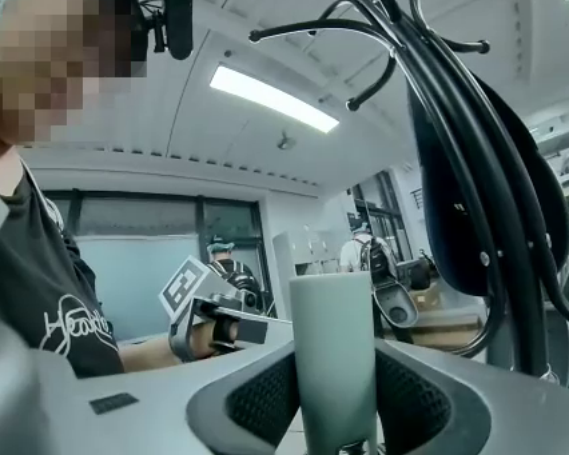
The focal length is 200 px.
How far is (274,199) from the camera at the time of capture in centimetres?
351.8

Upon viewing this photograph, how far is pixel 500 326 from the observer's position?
0.085 m

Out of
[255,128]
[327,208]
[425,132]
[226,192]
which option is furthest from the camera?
[327,208]

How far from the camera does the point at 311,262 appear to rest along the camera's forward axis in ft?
9.546

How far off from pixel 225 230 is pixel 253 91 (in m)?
2.211

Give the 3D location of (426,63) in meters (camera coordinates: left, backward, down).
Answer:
(-0.130, -0.140, -0.173)

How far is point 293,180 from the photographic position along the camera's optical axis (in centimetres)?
375.8

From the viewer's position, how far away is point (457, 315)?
6.019ft

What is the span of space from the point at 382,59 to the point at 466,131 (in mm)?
2163

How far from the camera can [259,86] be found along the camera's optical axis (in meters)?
1.408

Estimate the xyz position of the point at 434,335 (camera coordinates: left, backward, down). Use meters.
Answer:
(-1.750, -1.774, 1.322)

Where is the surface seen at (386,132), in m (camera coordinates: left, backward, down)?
(-1.275, -2.294, -1.286)

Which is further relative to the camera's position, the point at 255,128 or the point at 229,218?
the point at 229,218

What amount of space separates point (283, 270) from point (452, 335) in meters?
2.396

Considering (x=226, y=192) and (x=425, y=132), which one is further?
(x=226, y=192)

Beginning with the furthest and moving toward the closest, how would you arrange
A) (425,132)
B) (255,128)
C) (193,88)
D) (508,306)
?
(255,128) > (193,88) > (425,132) > (508,306)

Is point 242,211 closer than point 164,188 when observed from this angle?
No

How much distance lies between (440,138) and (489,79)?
9.893 ft

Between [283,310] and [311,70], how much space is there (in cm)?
295.2

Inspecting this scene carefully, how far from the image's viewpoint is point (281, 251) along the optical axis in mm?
2985

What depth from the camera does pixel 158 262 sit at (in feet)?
8.400

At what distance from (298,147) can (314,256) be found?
63.76 inches

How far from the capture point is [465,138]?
11.7 centimetres
